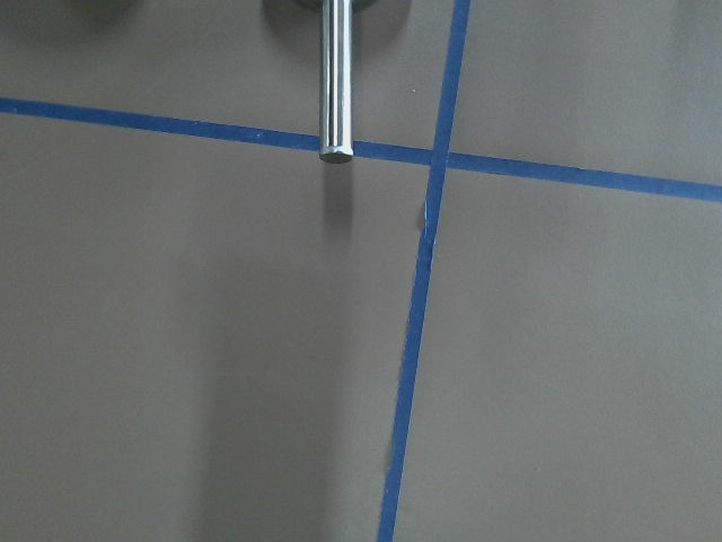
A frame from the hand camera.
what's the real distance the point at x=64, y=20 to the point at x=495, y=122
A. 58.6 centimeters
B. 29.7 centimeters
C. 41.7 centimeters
B
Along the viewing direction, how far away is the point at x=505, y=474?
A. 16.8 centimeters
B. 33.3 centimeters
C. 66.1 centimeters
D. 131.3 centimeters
B
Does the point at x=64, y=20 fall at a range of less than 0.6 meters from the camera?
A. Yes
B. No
A
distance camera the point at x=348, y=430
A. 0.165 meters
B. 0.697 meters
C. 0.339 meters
C
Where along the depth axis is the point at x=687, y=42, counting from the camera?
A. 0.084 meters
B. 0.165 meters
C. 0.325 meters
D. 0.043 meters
C
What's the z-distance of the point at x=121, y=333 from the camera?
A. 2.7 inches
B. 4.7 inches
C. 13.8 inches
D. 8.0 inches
C
